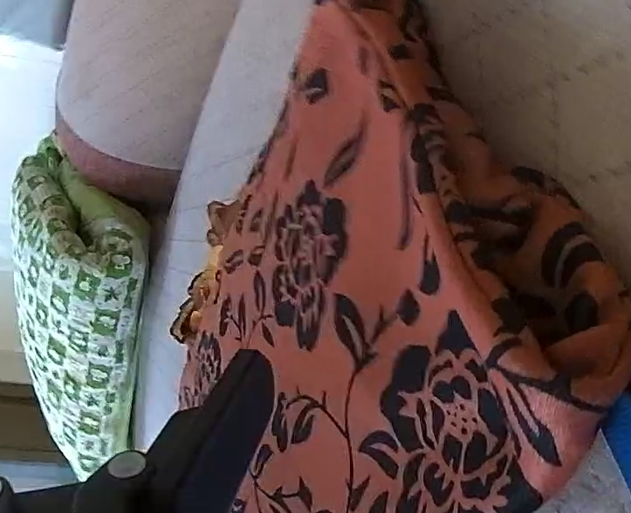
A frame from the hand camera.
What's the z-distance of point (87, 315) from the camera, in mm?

~710mm

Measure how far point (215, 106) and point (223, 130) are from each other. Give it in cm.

~8.0cm

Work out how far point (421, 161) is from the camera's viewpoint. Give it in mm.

~150mm

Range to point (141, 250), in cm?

~70.2cm

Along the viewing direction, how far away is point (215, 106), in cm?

~55.8cm

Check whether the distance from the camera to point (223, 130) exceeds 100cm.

nope

